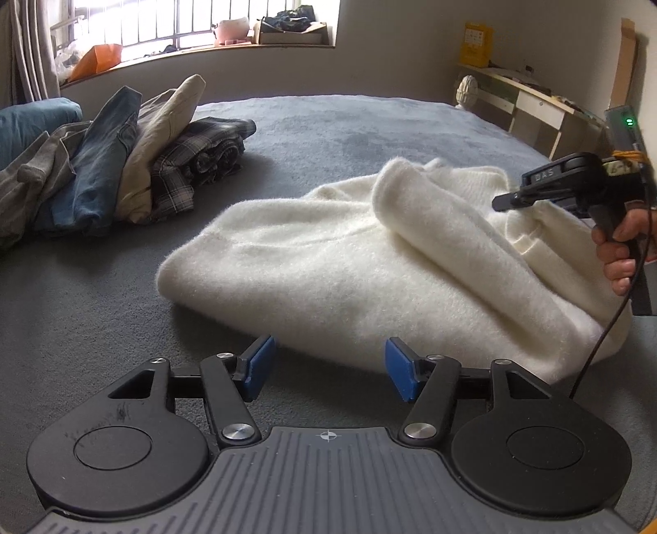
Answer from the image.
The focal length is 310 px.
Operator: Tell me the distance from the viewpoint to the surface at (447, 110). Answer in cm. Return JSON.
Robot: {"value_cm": 83.4}
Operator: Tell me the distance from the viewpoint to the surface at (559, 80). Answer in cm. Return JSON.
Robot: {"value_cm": 113.9}
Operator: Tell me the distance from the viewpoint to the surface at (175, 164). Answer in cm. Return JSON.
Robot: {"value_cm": 32.6}
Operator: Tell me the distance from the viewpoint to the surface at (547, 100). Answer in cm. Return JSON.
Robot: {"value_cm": 96.0}
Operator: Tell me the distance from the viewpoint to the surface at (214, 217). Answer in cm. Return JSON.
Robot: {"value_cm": 32.9}
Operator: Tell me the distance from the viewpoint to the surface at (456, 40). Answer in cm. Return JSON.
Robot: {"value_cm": 128.0}
